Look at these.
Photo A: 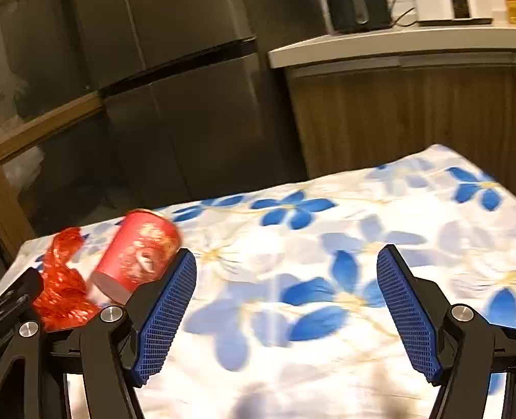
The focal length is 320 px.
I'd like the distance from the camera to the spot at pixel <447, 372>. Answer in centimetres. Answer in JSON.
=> {"estimate_cm": 5.9}
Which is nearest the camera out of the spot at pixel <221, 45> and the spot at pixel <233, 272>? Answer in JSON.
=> {"estimate": "spot at pixel <233, 272>"}
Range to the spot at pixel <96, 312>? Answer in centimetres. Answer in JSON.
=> {"estimate_cm": 24.2}
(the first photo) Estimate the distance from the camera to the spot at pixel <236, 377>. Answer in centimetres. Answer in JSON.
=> {"estimate_cm": 19.0}
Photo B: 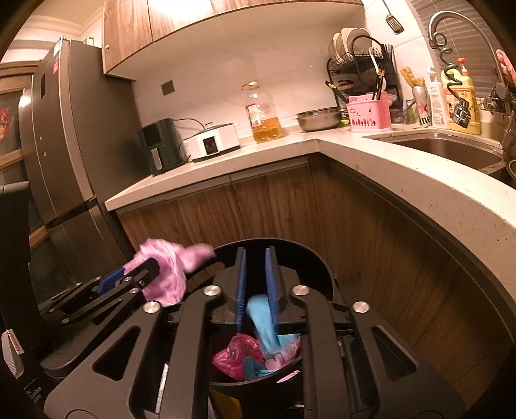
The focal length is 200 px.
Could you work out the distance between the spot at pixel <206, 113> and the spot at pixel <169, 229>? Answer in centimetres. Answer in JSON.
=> {"estimate_cm": 76.0}
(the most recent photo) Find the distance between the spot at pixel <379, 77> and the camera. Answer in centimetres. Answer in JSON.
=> {"estimate_cm": 40.9}
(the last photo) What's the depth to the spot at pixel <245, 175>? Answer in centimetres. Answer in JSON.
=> {"estimate_cm": 71.4}
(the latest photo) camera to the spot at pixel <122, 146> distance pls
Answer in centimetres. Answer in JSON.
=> {"estimate_cm": 93.1}
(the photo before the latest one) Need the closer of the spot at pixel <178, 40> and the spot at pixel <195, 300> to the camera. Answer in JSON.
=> {"estimate": "spot at pixel <195, 300>"}
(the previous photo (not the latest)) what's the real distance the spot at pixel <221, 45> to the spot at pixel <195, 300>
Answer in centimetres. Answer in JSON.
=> {"estimate_cm": 64.8}
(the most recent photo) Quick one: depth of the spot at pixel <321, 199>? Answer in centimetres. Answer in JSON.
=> {"estimate_cm": 73.0}
